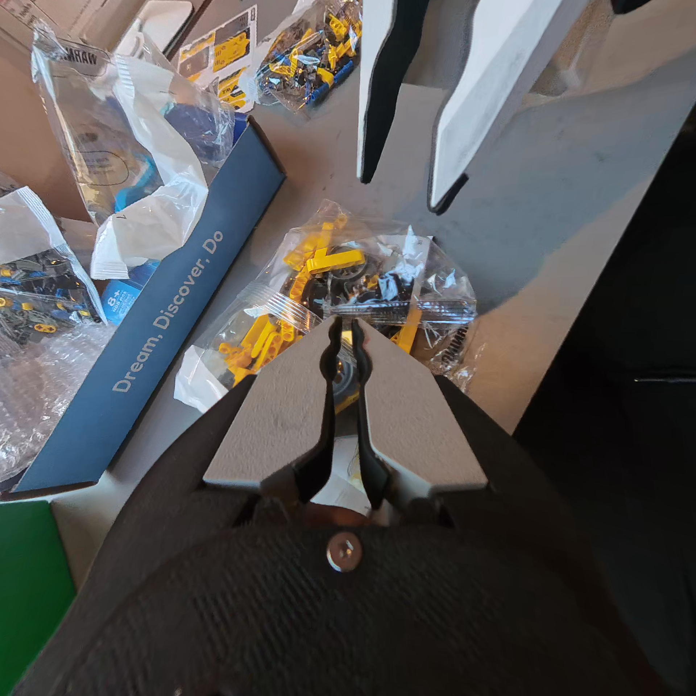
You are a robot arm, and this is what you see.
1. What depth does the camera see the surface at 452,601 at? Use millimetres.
44
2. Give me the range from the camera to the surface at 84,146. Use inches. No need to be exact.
7
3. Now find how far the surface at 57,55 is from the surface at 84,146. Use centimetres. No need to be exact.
5
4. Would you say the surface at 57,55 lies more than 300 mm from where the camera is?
No
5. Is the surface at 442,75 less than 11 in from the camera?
Yes
